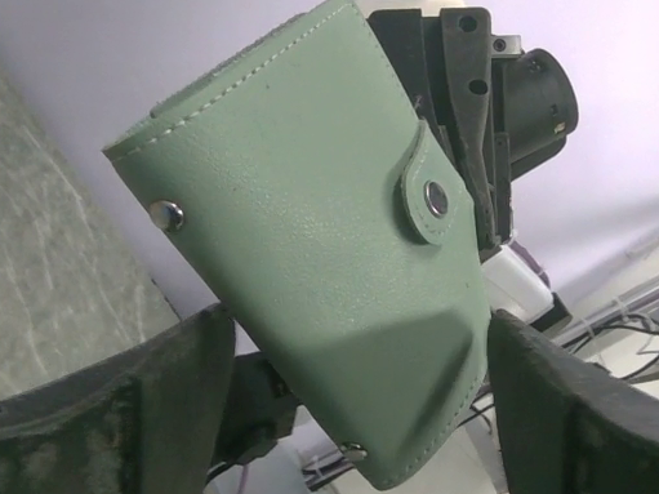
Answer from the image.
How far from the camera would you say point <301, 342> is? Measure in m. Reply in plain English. Point <301, 342> lies at roughly 0.119 metres from the camera.
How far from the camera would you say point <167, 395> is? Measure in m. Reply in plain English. Point <167, 395> lies at roughly 0.107 metres from the camera.
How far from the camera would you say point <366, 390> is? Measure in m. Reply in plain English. Point <366, 390> lies at roughly 0.128 metres from the camera.
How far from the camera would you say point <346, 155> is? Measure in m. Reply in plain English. Point <346, 155> lies at roughly 0.124 metres from the camera.
